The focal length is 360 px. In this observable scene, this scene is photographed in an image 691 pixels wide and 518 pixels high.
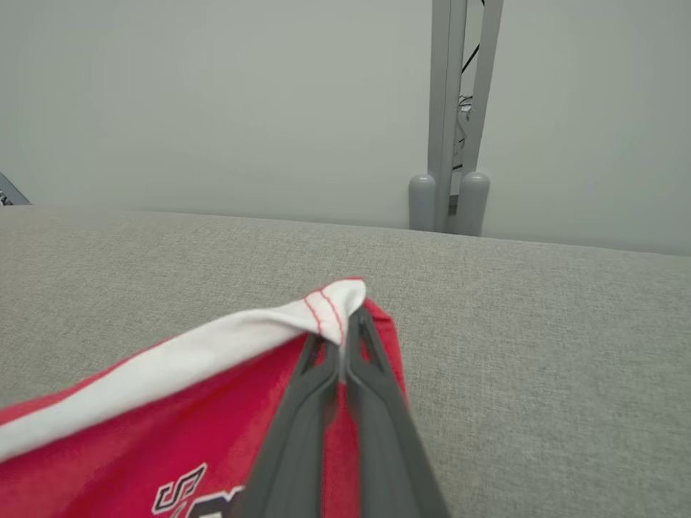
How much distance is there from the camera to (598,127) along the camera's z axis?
1.397 feet

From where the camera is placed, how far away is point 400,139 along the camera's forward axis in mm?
500

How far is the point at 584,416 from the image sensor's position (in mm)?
158

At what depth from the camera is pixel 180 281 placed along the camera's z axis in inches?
10.13

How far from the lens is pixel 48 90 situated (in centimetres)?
60.1

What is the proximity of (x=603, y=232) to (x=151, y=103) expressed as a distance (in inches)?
28.00

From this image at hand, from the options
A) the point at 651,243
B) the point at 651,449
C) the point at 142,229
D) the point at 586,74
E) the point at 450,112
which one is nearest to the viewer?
the point at 651,449

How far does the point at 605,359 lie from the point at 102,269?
1.147 ft

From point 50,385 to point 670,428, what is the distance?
0.33 m

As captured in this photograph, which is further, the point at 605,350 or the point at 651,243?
the point at 651,243

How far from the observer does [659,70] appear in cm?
36.7

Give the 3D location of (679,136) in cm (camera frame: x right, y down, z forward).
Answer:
(37.4, -13.8, 40.2)

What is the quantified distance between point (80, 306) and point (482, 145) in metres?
0.48

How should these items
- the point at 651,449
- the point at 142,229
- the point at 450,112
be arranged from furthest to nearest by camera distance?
the point at 450,112 > the point at 142,229 > the point at 651,449

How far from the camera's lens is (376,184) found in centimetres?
56.2

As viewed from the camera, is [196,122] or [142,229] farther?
[196,122]

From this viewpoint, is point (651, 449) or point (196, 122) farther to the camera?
point (196, 122)

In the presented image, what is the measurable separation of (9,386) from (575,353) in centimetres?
33.4

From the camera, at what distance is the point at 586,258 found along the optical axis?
23.7 cm

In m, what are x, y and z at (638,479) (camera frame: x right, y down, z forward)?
(0.122, 0.091, 0.137)

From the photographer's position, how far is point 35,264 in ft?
0.99

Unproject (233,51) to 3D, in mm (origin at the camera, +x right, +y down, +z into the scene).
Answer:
(-146, -269, 474)

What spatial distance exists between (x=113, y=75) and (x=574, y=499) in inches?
28.32
